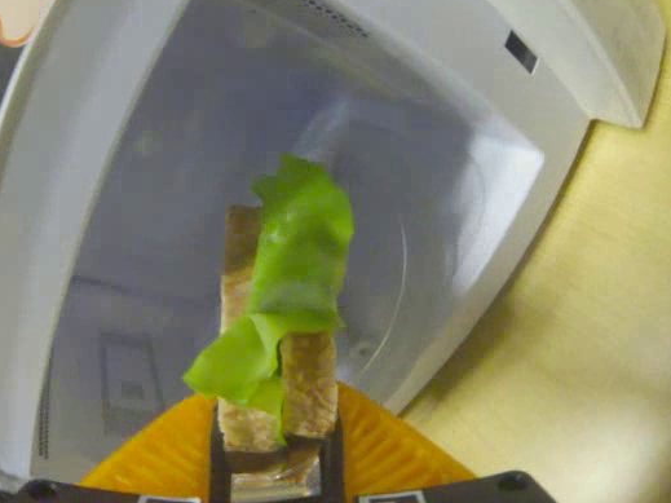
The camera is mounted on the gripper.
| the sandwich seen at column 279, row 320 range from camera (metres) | 0.11 |
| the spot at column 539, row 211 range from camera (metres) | 0.20 |
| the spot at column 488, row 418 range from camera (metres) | 0.21 |
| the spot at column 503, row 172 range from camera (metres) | 0.20 |
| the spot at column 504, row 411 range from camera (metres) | 0.20 |
